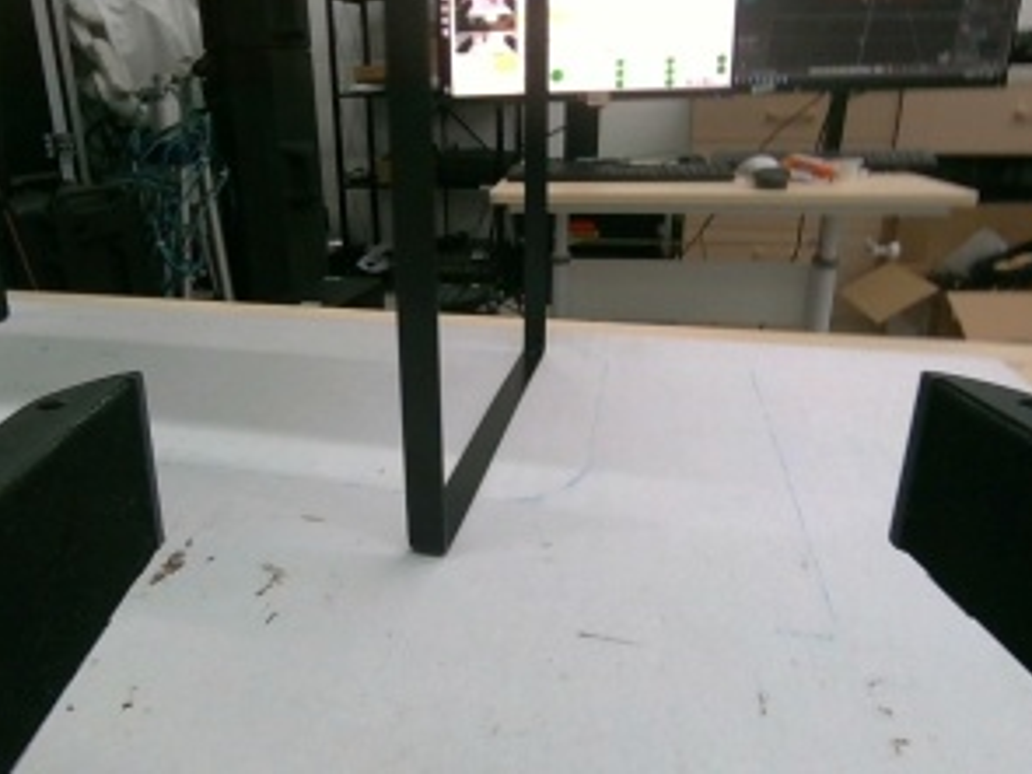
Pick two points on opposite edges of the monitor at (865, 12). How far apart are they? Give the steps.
Actual size ≈ 50.5 cm
Edge pixels: (739, 12), (1016, 12)
Apparent size = 1016 − 739 = 277 px
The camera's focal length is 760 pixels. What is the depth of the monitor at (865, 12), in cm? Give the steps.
Distance = focal length × actual size ÷ apparent size = 760 × 50.5 ÷ 277 = 138.6 cm
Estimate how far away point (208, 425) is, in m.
0.334
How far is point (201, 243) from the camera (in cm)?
243.0
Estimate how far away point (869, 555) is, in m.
0.231
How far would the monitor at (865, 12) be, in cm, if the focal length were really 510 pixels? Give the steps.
Distance = focal length × actual size ÷ apparent size = 510 × 50.5 ÷ 277 = 93.0 cm
